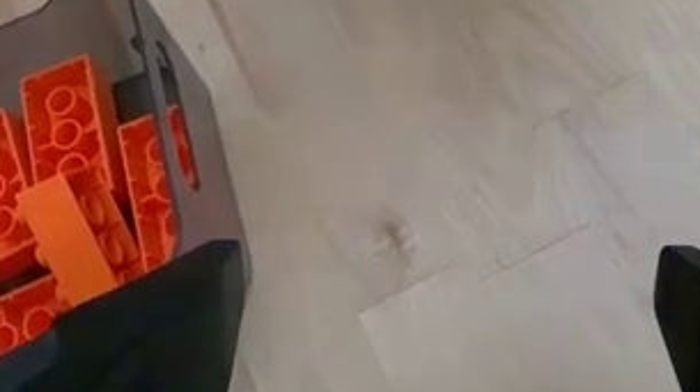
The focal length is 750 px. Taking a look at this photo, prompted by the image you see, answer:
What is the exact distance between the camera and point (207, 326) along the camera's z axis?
9.0cm

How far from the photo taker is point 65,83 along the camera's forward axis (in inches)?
12.53

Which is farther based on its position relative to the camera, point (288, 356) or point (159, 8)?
point (159, 8)

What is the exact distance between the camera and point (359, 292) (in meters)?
0.290

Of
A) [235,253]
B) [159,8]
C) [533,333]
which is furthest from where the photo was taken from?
[159,8]

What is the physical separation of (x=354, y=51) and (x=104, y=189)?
11.6 centimetres

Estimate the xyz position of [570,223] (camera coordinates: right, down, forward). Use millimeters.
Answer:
(83, 10, 277)

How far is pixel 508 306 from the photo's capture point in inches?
10.83

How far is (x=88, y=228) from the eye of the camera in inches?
10.52

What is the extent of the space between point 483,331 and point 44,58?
0.749 feet

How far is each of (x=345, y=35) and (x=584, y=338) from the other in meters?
0.158

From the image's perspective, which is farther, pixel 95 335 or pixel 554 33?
pixel 554 33

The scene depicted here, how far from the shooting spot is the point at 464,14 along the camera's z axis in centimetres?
31.1

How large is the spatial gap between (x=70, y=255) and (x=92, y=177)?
3.8 cm

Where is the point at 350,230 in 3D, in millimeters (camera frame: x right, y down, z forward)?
(0, 13, 297)

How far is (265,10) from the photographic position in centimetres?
33.5

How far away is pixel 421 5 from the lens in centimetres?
31.6

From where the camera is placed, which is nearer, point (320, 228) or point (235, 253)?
point (235, 253)

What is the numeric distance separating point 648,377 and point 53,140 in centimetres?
24.2

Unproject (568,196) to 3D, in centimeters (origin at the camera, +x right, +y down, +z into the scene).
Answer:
(8.3, 0.0, 28.0)

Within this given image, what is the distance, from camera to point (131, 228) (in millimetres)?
292

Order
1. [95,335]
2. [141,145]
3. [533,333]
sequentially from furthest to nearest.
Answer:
[141,145], [533,333], [95,335]

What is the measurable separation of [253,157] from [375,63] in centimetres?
6.5
